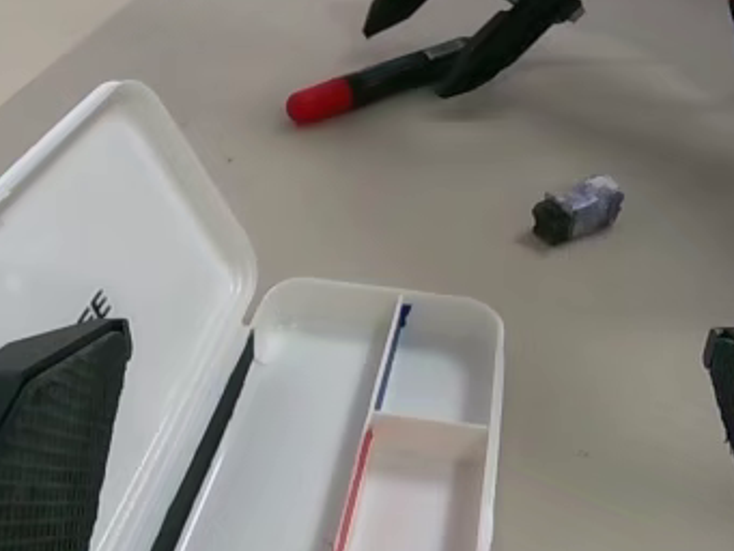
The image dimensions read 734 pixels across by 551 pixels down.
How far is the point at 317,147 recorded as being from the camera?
0.435m

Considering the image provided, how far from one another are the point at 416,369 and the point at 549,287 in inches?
3.03

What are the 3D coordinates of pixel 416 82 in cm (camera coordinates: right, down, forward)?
(2.7, -10.6, 47.2)

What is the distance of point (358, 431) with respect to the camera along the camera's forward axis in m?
0.275

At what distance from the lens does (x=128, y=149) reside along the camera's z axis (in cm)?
24.8

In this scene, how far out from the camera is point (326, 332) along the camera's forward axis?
309 millimetres

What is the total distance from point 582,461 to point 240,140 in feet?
0.830

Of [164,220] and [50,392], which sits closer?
[50,392]

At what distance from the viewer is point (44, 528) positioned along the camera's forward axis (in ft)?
0.246

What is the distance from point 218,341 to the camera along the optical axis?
0.266 m

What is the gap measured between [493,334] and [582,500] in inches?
2.86

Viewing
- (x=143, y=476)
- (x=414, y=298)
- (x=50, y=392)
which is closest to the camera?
(x=50, y=392)

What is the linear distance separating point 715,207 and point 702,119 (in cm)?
9.1

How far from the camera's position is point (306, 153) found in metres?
0.431

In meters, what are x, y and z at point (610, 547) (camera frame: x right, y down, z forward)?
(0.070, 0.079, 0.242)

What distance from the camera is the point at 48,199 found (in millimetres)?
217

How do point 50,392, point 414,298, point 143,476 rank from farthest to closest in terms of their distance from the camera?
point 414,298 → point 143,476 → point 50,392

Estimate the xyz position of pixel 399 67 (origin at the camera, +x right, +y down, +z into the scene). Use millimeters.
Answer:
(17, -112, 462)

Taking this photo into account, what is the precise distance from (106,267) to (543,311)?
0.173 m

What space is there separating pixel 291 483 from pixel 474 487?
0.183 ft

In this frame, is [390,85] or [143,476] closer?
[143,476]

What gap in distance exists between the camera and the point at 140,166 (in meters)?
0.251

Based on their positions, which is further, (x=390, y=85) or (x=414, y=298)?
(x=390, y=85)
